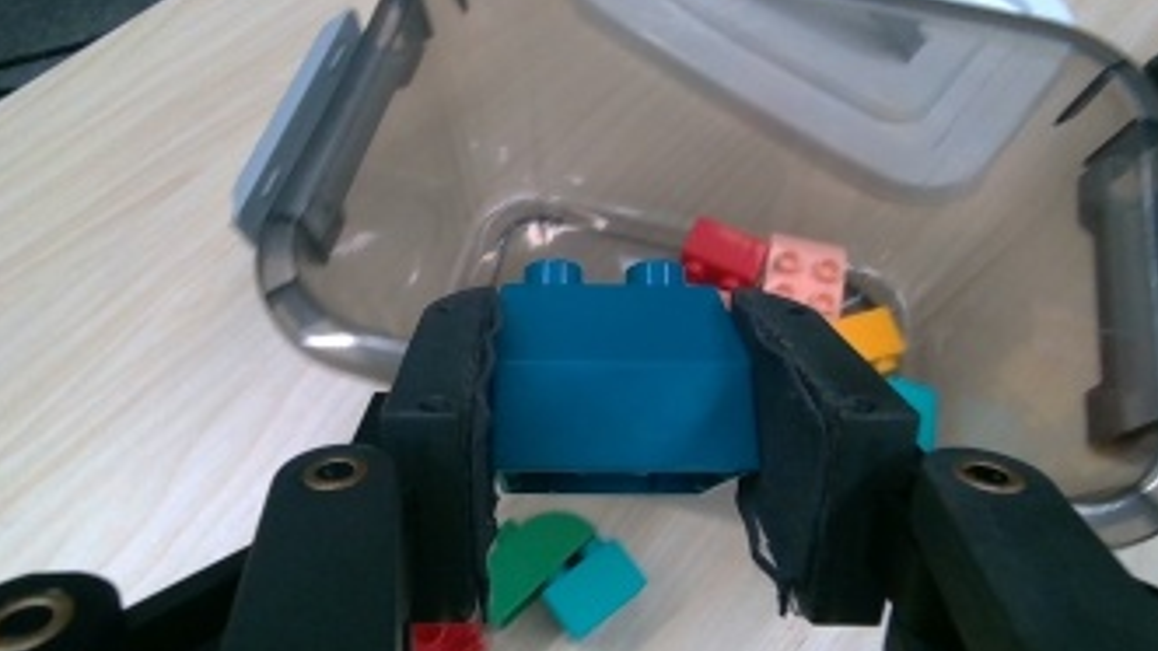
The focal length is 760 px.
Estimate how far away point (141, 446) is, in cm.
31.2
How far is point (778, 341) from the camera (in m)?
0.092
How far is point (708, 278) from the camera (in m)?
0.310
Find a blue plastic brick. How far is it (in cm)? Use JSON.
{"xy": [603, 582], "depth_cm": 25.6}
